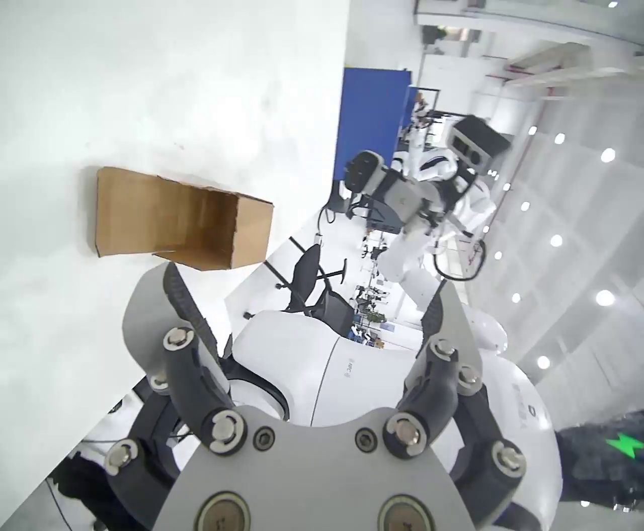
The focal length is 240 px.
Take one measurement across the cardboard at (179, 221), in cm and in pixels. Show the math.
Real size ≈ 17.5 cm
Endpoints: (97, 210), (269, 234)
Size in pixels = √((269 − 97)² + (234 − 210)²) = 174 px
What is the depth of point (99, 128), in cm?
18.1
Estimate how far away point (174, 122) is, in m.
0.244
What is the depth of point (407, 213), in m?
0.328
